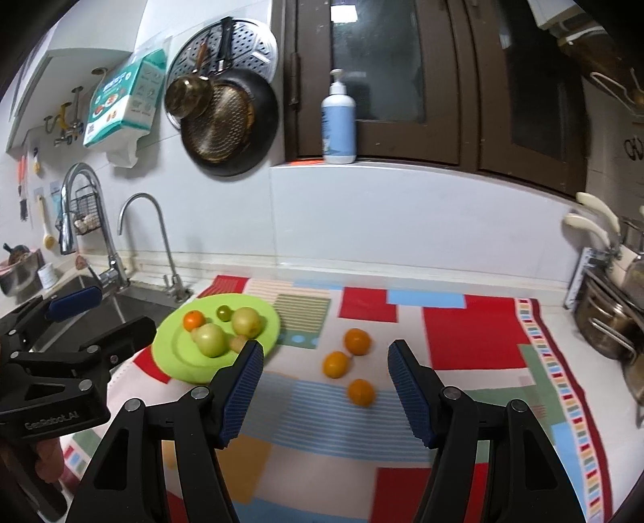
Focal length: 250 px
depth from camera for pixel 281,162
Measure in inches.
The distance between the lens and pixel 281,162 is 18.2 inches.
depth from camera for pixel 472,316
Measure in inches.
The distance between the lens and pixel 472,316 is 15.4 inches.
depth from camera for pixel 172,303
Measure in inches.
The distance between the lens and pixel 172,303 is 19.1 inches.
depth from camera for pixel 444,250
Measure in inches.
The distance between the lens and pixel 444,250 is 17.1 inches.
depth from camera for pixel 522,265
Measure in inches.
The distance between the lens and pixel 522,265 is 15.9 inches.
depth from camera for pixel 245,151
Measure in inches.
The distance between the lens and pixel 245,151 is 15.1 inches.
